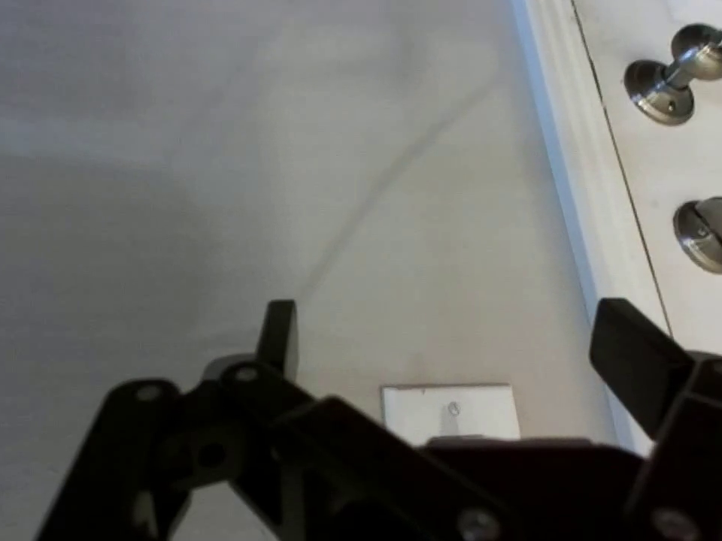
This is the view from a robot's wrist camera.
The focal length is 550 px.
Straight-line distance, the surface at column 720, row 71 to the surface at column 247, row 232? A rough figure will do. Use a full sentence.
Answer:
The segment joining the surface at column 720, row 71 and the surface at column 247, row 232 has a length of 43 centimeters.
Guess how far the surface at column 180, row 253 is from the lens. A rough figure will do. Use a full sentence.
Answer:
The depth of the surface at column 180, row 253 is 30 centimeters.
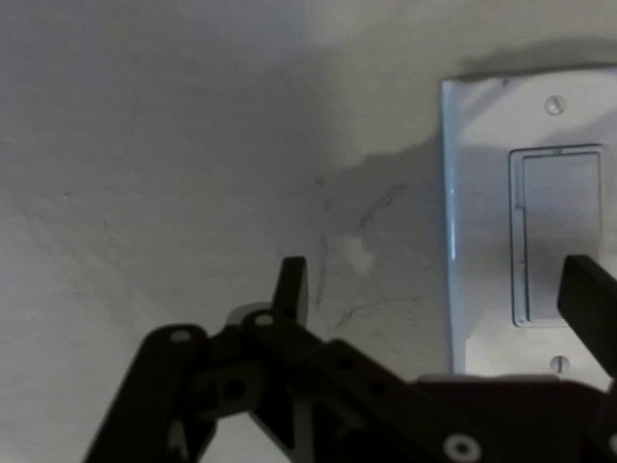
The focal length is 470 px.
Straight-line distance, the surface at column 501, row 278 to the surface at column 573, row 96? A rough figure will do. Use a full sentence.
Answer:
The segment joining the surface at column 501, row 278 and the surface at column 573, row 96 has a length of 7 centimeters.
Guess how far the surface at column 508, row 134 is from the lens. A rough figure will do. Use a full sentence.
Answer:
The depth of the surface at column 508, row 134 is 17 centimeters.
